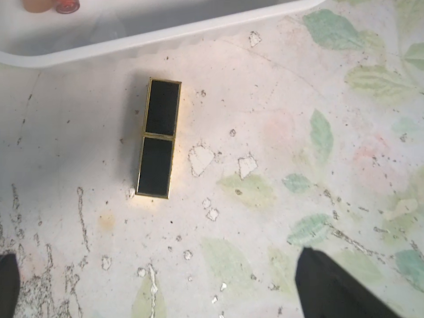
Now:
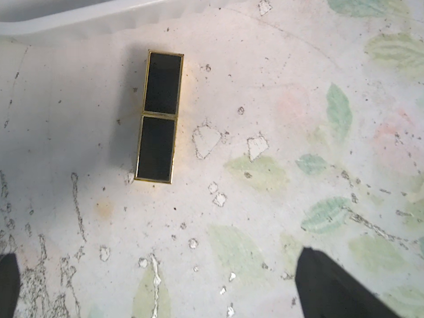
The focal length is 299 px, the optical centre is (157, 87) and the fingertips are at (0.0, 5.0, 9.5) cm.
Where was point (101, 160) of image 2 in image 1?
[105, 176]
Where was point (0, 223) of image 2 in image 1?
[11, 233]
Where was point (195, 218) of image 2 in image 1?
[190, 231]
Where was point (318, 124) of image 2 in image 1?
[302, 146]
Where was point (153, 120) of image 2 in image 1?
[153, 140]
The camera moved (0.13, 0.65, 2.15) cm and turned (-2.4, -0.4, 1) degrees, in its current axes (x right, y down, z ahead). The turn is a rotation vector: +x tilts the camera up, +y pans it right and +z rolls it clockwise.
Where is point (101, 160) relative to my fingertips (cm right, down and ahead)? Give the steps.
Match in image 1: (105, 176)
Lens distortion: small
Without the rotation = (105, 176) rotated by (2.4, 0.4, -1) degrees = (109, 163)
Shift in x = 109 - 101 = 8 px, too small to triangulate
Depth by eye ≈ 19.7 cm
Right of the camera ≈ -3.6 cm
Down from the camera ≈ 4.5 cm
Offset = (right, down, depth) - fingertips = (-3.6, 4.5, 19.7) - (0.0, 5.0, 9.5) = (-3.6, -0.5, 10.2) cm
Between the fingers? no
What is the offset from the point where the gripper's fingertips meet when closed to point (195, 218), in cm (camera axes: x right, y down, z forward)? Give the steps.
Match in image 1: (190, 231)
Lens distortion: small
Without the rotation = (190, 231) rotated by (2.4, 0.4, -1) degrees = (194, 215)
Shift in y = 215 - 218 = -3 px, too small to triangulate
Depth by eye ≈ 19.6 cm
Right of the camera ≈ 2.5 cm
Down from the camera ≈ 8.0 cm
Offset = (right, down, depth) - fingertips = (2.5, 8.0, 19.6) - (0.0, 5.0, 9.5) = (2.5, 3.0, 10.1) cm
Between the fingers? no
